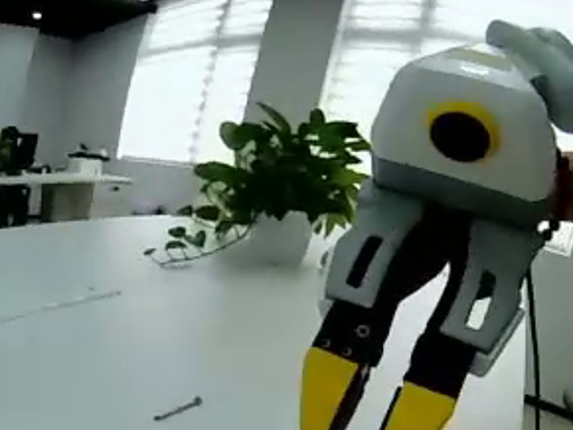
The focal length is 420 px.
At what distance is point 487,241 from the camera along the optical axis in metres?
0.160

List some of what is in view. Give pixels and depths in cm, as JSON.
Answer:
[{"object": "loose cotter pin", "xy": [180, 409], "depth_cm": 32.1}]

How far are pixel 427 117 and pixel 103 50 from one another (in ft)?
17.959

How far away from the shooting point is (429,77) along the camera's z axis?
0.137m

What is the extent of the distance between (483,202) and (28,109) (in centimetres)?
588.7

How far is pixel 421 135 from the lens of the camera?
149 mm

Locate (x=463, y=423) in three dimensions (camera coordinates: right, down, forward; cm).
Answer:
(18.2, 20.6, 36.0)

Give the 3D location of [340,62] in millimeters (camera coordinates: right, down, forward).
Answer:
(354, -1100, 2811)

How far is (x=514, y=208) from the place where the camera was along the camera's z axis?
0.151 m

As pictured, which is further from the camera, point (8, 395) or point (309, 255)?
point (309, 255)

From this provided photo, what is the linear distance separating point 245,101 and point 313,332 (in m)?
2.871

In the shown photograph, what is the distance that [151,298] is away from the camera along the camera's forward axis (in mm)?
588

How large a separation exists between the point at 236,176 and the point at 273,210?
10.6cm

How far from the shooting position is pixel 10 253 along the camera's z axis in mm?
720

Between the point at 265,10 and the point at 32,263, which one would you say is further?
the point at 265,10

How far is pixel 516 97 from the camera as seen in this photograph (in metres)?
0.125

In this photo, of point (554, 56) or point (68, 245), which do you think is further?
point (68, 245)

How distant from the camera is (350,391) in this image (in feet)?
0.457
